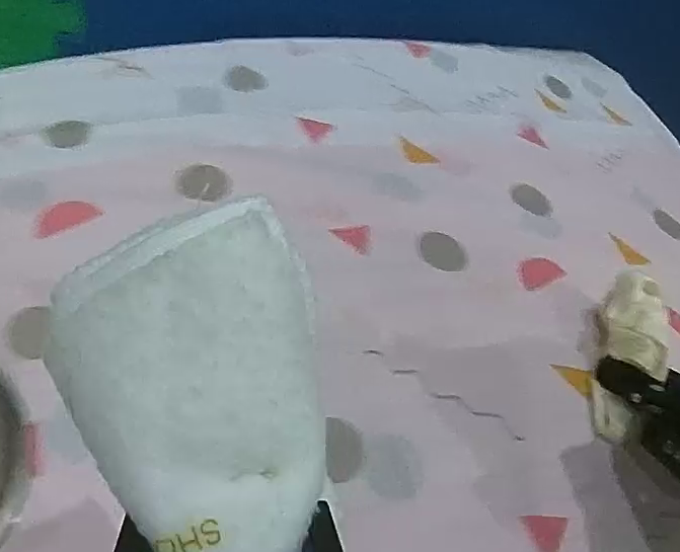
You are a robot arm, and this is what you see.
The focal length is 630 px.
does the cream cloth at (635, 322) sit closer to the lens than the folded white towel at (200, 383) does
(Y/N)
N
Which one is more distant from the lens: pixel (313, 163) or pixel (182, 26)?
pixel (182, 26)
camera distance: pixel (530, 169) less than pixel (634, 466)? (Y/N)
N
